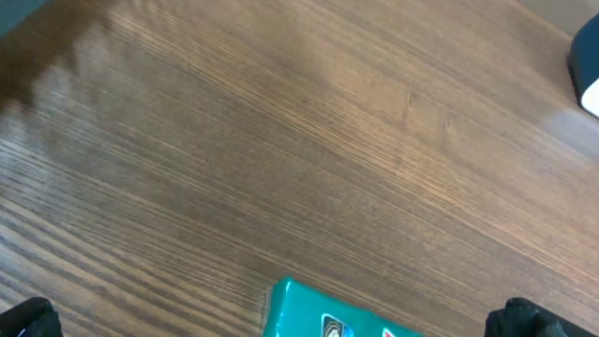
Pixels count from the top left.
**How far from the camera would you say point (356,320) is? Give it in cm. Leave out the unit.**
21.3

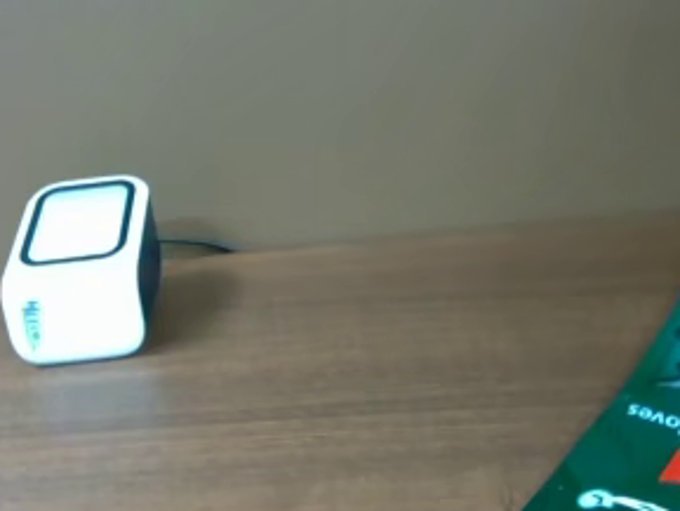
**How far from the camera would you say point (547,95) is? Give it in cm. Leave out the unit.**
59.1

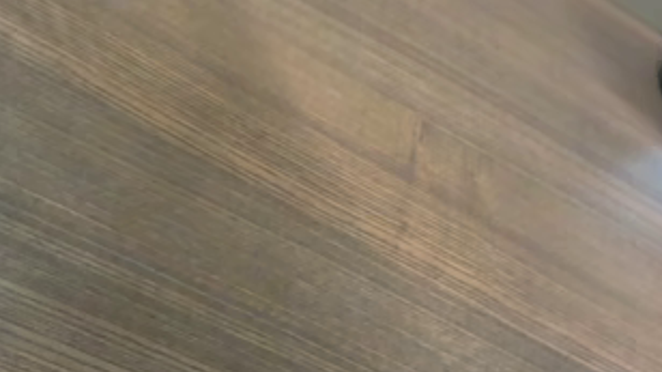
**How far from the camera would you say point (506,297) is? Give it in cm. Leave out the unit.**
32.7

